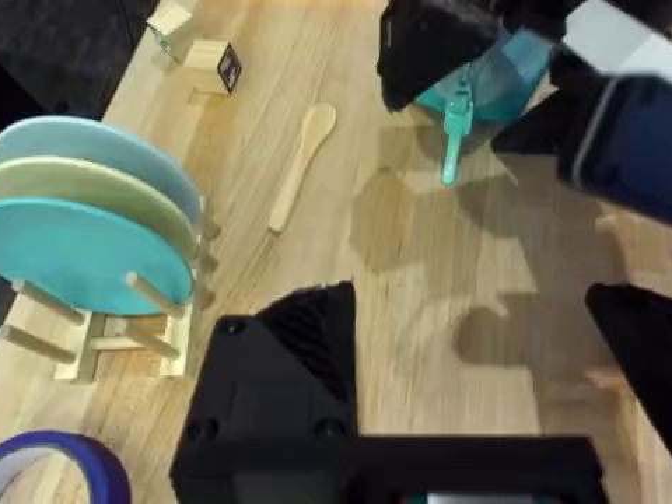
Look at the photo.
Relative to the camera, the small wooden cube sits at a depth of 392 mm.
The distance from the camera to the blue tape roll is 307 mm.
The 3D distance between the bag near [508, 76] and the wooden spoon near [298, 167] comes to 155 mm.
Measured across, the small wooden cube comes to 43 mm.
